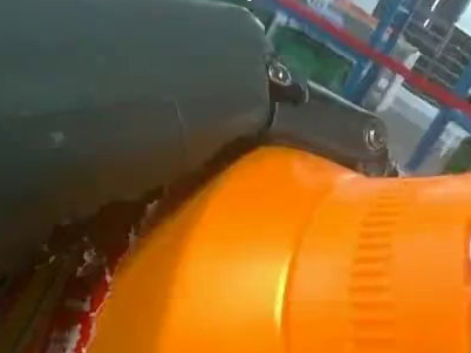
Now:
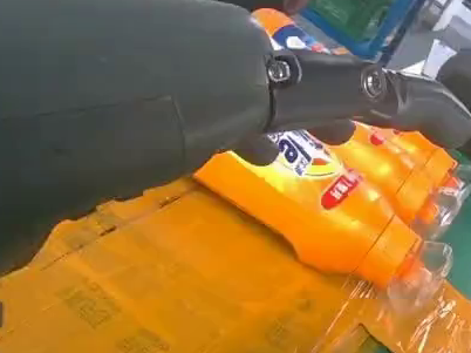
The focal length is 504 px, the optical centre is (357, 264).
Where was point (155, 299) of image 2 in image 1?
out of view
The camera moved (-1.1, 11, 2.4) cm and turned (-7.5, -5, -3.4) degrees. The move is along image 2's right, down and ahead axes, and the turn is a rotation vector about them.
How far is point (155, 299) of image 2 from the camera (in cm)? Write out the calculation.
Same point in image 1: out of view, so can't triangulate
Depth by eye: about 30.0 cm
